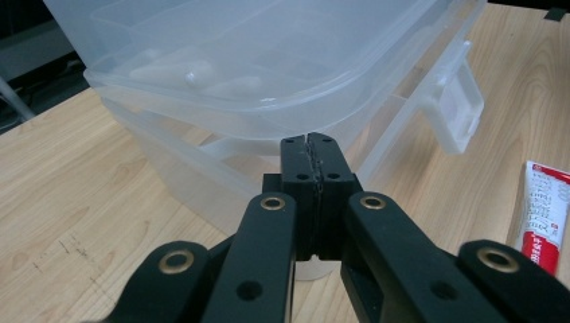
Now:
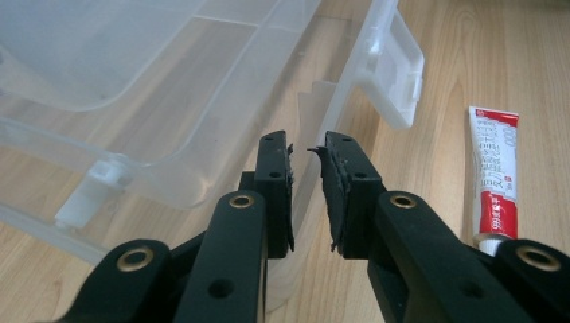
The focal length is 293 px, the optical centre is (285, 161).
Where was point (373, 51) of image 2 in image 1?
[440, 84]
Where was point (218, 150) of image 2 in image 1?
hidden
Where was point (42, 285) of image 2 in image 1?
[136, 220]
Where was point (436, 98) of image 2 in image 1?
[493, 148]
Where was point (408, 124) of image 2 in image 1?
[460, 151]
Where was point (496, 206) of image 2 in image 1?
[537, 245]
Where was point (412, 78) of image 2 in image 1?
[470, 118]
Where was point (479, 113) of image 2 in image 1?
[536, 168]
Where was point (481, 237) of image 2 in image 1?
hidden
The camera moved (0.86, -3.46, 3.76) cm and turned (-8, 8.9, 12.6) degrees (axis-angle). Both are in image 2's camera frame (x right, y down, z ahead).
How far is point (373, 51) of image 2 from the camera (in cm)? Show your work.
Match in image 1: (440, 84)
Lens distortion: small
Corrected for the turn = (440, 84) rotated by (8, -8.9, -12.6) degrees = (368, 18)
Disparity in y = 18 - 51 = -33 px
Pixels from centre = 18 - 161 = -143 px
Depth = (focal length × move down - pixels from centre × move ahead) / disparity = (293 × (-3.46) - (-143) × 3.76) / (-33) = (-1013.78 - (-537.68)) / (-33) = -476.1 / (-33) = 14.4 cm
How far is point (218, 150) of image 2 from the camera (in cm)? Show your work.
Match in image 1: hidden, so can't triangulate
Depth ≈ 23.9 cm
